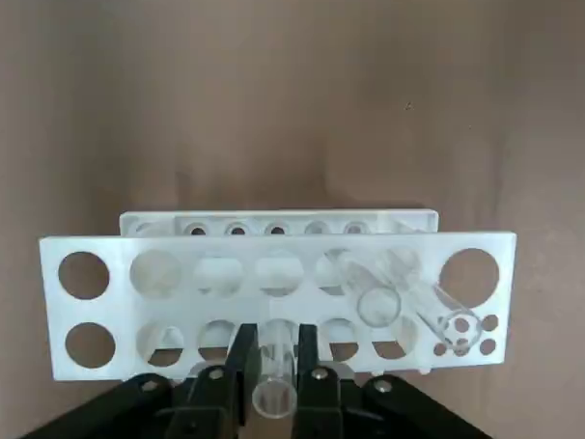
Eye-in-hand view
* **shallower of the test tube rack at pixel [280, 277] and the spot at pixel [335, 33]:** the test tube rack at pixel [280, 277]
* **lens-to-spot at pixel [563, 153] distance:** 264 millimeters
* **sensor-to-spot at pixel [523, 434] distance:** 297 millimeters
* **further back: the spot at pixel [262, 11] or the spot at pixel [447, 396]:** the spot at pixel [447, 396]
